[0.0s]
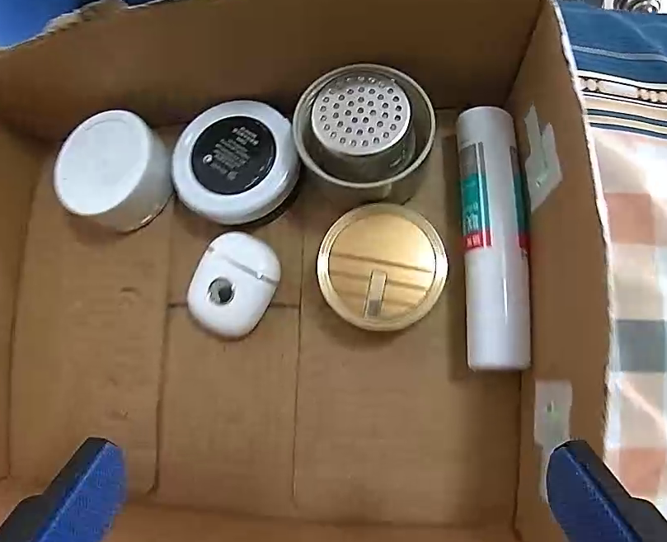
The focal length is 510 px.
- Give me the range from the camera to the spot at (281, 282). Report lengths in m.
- 0.276 m
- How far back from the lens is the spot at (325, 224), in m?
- 0.278 m
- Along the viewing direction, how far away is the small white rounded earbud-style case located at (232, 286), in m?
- 0.269 m
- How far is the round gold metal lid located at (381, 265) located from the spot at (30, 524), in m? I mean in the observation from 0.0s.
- 0.195 m
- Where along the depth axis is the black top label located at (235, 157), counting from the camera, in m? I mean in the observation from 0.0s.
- 0.271 m
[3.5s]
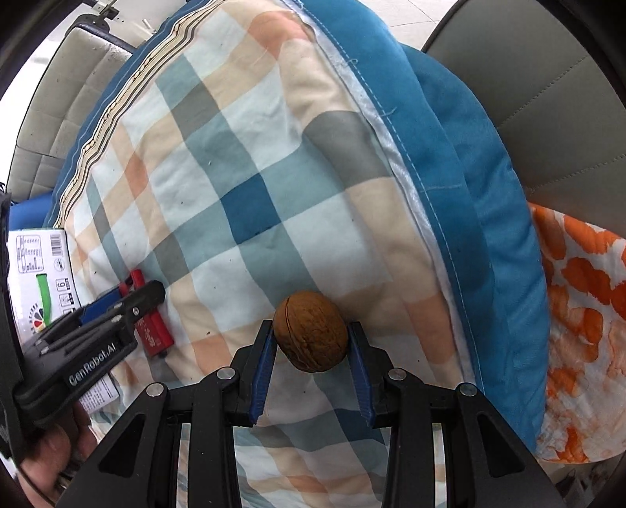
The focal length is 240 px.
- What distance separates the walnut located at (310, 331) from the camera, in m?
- 0.095 m
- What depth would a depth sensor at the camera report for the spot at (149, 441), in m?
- 0.037 m
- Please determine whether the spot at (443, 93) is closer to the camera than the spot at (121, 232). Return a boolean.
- true
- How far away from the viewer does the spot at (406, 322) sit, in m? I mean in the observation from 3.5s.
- 0.105 m
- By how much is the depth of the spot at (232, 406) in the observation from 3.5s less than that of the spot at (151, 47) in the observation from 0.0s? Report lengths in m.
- 0.175 m
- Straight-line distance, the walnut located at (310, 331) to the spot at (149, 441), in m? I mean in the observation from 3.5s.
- 0.073 m
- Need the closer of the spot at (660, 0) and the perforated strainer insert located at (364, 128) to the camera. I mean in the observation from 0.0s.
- the perforated strainer insert located at (364, 128)
